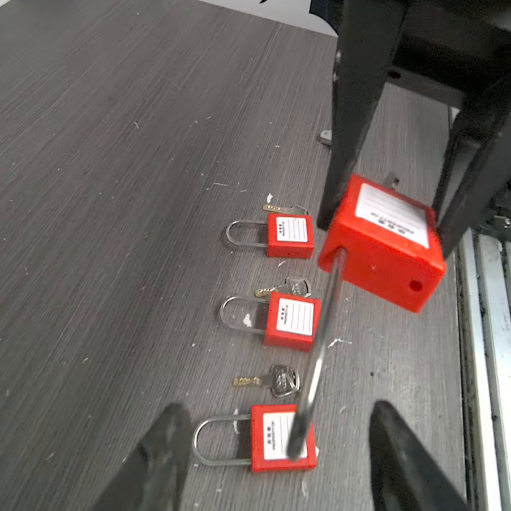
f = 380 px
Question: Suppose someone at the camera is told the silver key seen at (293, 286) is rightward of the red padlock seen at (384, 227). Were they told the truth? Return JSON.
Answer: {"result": "no"}

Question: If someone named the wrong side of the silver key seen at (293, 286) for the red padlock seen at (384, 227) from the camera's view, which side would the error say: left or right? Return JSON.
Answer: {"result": "left"}

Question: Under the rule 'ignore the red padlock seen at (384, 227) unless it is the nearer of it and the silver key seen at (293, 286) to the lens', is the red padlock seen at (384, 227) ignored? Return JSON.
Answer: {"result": "no"}

